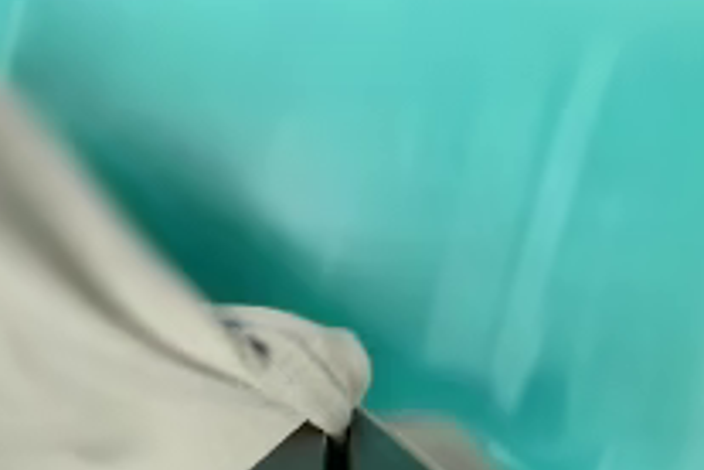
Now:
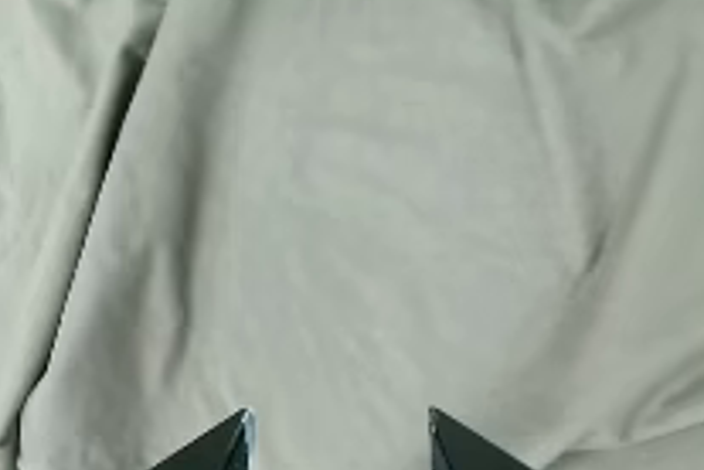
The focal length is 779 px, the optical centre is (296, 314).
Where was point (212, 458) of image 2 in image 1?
on the gripper
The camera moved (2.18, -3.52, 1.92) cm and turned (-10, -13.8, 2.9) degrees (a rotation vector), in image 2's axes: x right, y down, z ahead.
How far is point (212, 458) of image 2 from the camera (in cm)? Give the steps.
In image 1: it moves with the camera, so can't triangulate
Depth by eye ~ 14.0 cm
